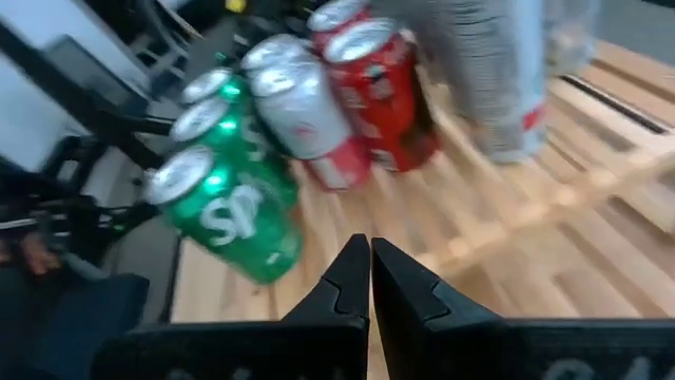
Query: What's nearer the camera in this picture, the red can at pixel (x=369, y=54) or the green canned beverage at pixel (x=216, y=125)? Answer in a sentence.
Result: From the camera's viewpoint, the closer of the red can at pixel (x=369, y=54) and the green canned beverage at pixel (x=216, y=125) is the red can.
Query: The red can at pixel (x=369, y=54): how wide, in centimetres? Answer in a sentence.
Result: The span of the red can at pixel (x=369, y=54) from edge to edge is 5.6 centimetres.
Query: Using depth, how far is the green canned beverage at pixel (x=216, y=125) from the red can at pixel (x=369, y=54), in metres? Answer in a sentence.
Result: distance from the green canned beverage at pixel (x=216, y=125) to the red can at pixel (x=369, y=54) is roughly 0.133 metres
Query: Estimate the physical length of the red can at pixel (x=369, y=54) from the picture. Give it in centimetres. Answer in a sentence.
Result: Physically, the red can at pixel (x=369, y=54) is about 12.8 centimetres in length.
